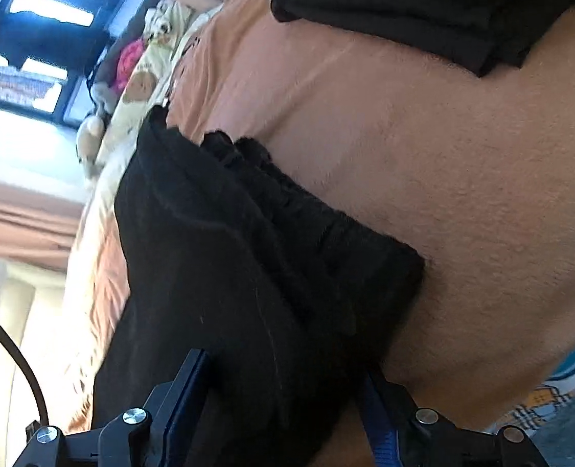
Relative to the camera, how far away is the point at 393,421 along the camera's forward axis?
0.066 meters

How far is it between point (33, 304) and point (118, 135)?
1.074 meters

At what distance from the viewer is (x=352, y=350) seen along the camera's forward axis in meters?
0.093

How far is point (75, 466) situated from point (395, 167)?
154 millimetres

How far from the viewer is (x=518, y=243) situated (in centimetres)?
8.3

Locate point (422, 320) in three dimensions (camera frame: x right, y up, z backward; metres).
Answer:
(0.046, -0.028, -0.098)

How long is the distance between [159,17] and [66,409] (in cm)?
175.6

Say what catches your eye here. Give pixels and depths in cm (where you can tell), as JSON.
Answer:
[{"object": "pants", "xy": [243, 279]}, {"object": "bed cover", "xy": [513, 213], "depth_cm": 8.6}]

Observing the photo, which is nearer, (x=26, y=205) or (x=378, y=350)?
(x=378, y=350)

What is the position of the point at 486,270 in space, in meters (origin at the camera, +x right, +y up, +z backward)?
(0.065, -0.010, -0.090)

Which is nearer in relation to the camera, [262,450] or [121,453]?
[121,453]

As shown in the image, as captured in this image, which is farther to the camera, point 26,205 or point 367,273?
point 26,205

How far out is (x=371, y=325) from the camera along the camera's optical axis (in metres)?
0.096

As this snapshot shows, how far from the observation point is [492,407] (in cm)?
8.0

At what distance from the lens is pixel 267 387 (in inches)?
3.63

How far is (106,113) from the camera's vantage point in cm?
145.9

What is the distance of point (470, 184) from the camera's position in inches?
4.00

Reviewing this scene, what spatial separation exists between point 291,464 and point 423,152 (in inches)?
5.27
